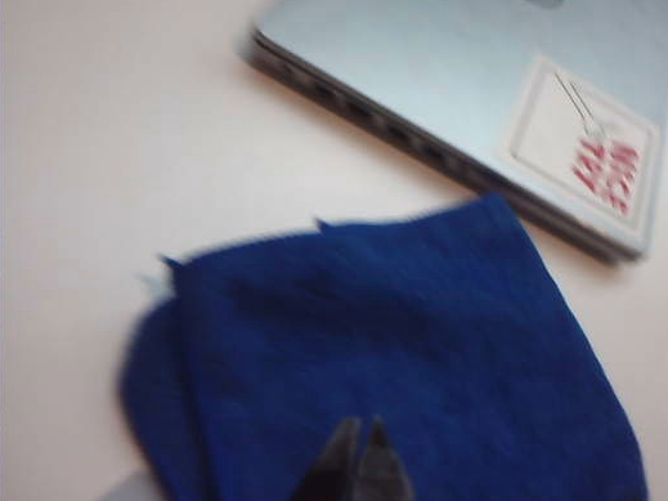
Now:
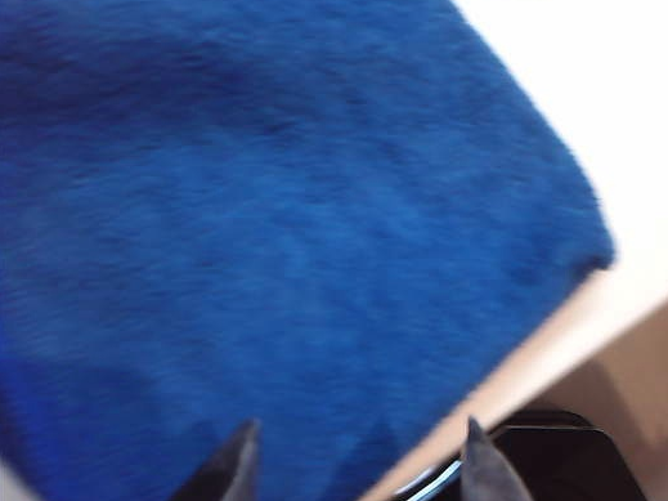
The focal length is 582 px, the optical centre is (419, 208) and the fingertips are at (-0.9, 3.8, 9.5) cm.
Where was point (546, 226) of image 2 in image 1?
[602, 468]
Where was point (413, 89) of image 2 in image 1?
[527, 348]
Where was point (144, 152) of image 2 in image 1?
[354, 357]
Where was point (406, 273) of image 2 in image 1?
[498, 480]
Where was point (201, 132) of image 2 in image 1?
[392, 350]
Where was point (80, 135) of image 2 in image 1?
[322, 339]
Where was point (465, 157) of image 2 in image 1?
[553, 403]
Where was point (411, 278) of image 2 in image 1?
[501, 485]
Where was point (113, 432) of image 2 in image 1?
out of view
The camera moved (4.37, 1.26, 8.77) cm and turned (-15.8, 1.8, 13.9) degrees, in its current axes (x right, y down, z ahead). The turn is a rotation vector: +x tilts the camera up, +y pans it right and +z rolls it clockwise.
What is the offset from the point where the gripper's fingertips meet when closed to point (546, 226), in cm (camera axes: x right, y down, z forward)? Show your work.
In image 1: (602, 468)
Lens distortion: small
With the camera's turn undone = (602, 468) rotated by (15.8, -1.8, -13.9) degrees = (605, 248)
Parallax in x = 605 − 546 = 59 px
Pixels from centre = 605 − 419 = 186 px
Depth = (focal length × move right − pixels from centre × move ahead) / parallax = (582 × 4.37 − 186 × 8.77) / 59 = (2543.34 − 1631.22) / 59 = 912.12 / 59 = 15.5 cm
Right of the camera = (x − centre x) × depth / focal length = (546 − 419) × 15.5 / 582 = 3.4 cm
Down from the camera = (y − centre y) × depth / focal length = (226 − 208) × 15.5 / 582 = 0.5 cm
Offset = (right, down, depth) − fingertips = (3.4, 0.5, 15.5) − (-0.9, 3.8, 9.5) = (4.3, -3.3, 6.0) cm
Between the fingers? no
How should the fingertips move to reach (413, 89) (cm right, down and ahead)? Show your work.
In image 1: (527, 348)
Lens distortion: small
With the camera's turn undone = (527, 348) rotated by (15.8, -1.8, -13.9) degrees = (517, 159)
Parallax in x = 517 − 413 = 104 px
Pixels from centre = 517 − 419 = 98 px
Depth = (focal length × move right − pixels from centre × move ahead) / parallax = (582 × 4.37 − 98 × 8.77) / 104 = (2543.34 − 859.46) / 104 = 1683.88 / 104 = 16.2 cm
Right of the camera = (x − centre x) × depth / focal length = (413 − 419) × 16.2 / 582 = -0.2 cm
Down from the camera = (y − centre y) × depth / focal length = (89 − 208) × 16.2 / 582 = -3.3 cm
Offset = (right, down, depth) − fingertips = (-0.2, -3.3, 16.2) − (-0.9, 3.8, 9.5) = (0.7, -7.1, 6.7) cm
Between the fingers? no
